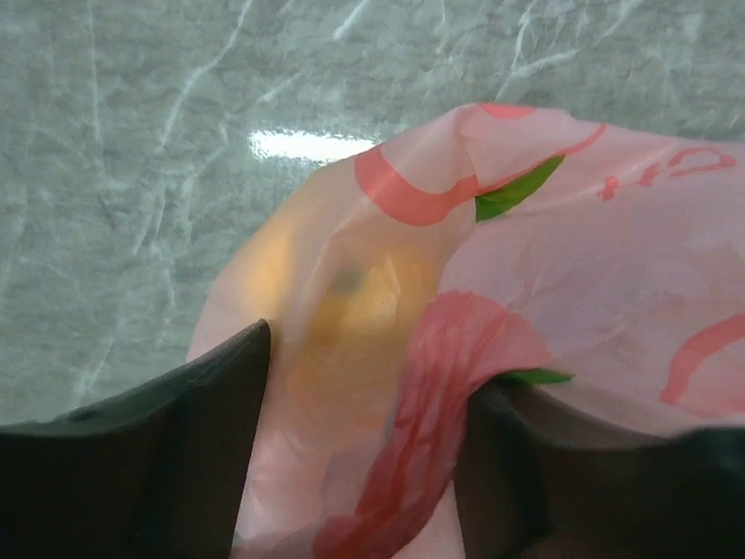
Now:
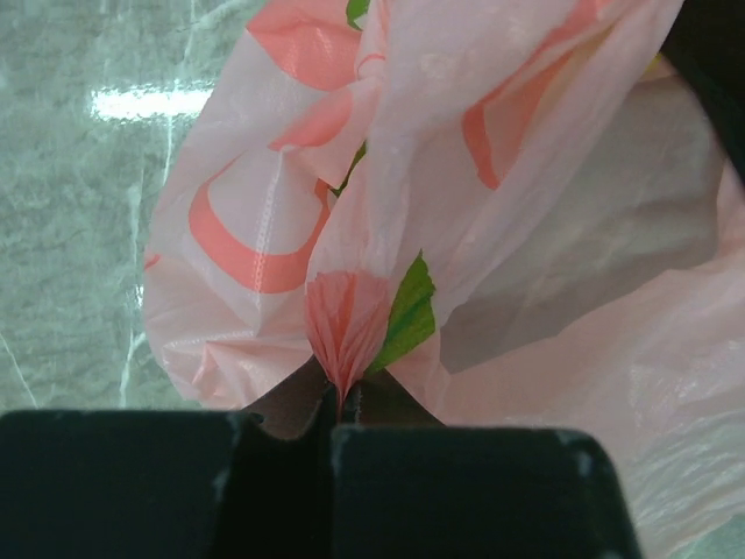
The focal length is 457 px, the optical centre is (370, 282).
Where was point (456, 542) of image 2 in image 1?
on the gripper
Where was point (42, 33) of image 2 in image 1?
[383, 63]
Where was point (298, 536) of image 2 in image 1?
on the gripper
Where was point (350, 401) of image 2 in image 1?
on the gripper
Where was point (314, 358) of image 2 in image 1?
on the gripper
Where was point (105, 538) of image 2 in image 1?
on the gripper
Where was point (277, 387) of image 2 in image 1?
on the gripper
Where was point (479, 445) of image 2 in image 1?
on the gripper
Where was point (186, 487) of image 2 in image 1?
on the gripper
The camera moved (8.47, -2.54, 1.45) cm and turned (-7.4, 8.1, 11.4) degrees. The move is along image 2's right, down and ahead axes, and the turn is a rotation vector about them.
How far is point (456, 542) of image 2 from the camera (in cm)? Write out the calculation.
Match in image 1: it moves with the camera, so can't triangulate
Depth ≈ 2.9 cm
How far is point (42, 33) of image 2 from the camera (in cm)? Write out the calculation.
Match in image 1: (383, 63)
Lens distortion: small
Corrected for the turn = (383, 63) rotated by (7.4, -8.1, -11.4) degrees = (263, -9)
Disparity in x = 263 − 42 = 221 px
Pixels from centre = 263 − 370 = -107 px
Depth = (focal length × move right − pixels from centre × move ahead) ÷ disparity = (457 × 8.47 − (-107) × 1.45) ÷ 221 = (3870.79 − (-155.15)) ÷ 221 = 4025.94 ÷ 221 = 18.2 cm
